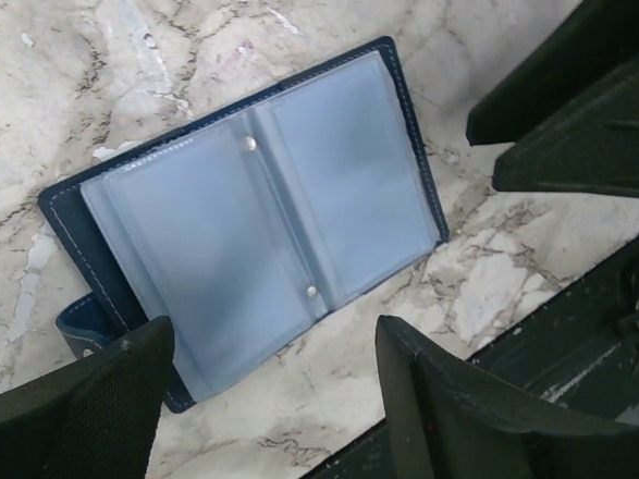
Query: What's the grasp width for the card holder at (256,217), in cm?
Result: 9.9
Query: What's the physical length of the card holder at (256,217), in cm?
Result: 17.4
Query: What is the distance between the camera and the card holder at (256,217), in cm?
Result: 19.3
